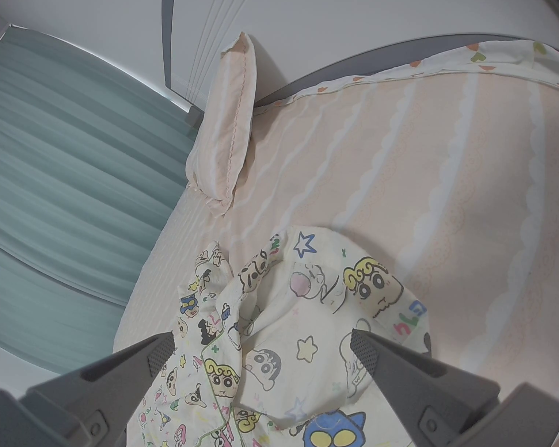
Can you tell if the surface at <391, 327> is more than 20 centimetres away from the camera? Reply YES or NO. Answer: NO.
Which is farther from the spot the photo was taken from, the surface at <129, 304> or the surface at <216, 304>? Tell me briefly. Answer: That would be the surface at <129, 304>.
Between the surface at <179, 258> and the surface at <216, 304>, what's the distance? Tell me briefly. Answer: The distance is about 37.8 centimetres.
